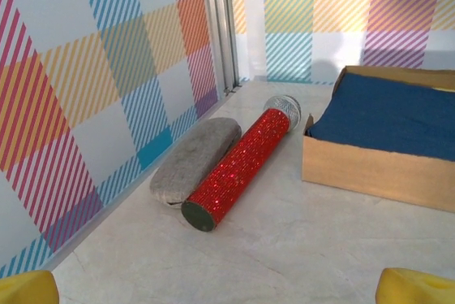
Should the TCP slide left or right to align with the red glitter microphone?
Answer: Right
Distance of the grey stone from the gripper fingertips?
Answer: Roughly 10.3 inches
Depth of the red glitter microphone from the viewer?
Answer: Roughly 12.9 inches
